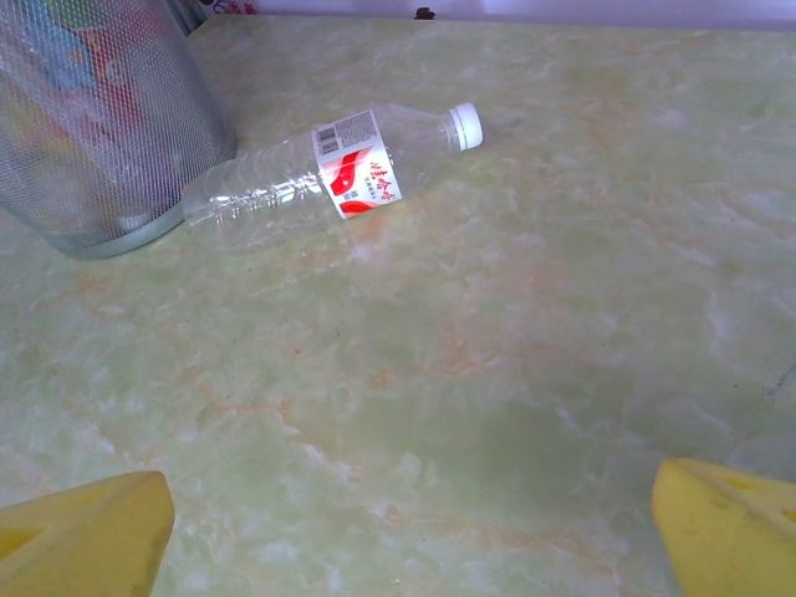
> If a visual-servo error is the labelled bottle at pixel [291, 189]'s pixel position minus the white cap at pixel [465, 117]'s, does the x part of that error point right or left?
Left
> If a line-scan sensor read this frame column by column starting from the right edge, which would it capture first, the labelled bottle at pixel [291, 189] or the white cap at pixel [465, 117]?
The white cap
